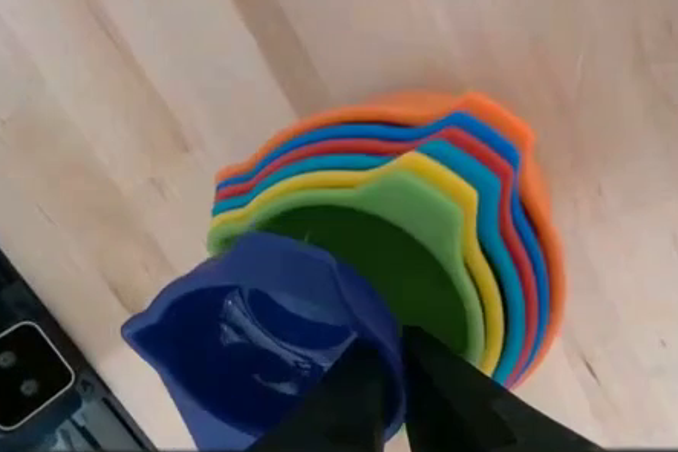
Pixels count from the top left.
Query: From the viewpoint of someone looking back toward the camera, is the dark blue cup located at (x=265, y=337) right of the green cup located at (x=391, y=265)?
Result: Yes.
Query: Hauling the green cup located at (x=391, y=265) over to the dark blue cup located at (x=265, y=337), which side of the green cup located at (x=391, y=265) is the trailing side, left or right?
Result: Right.
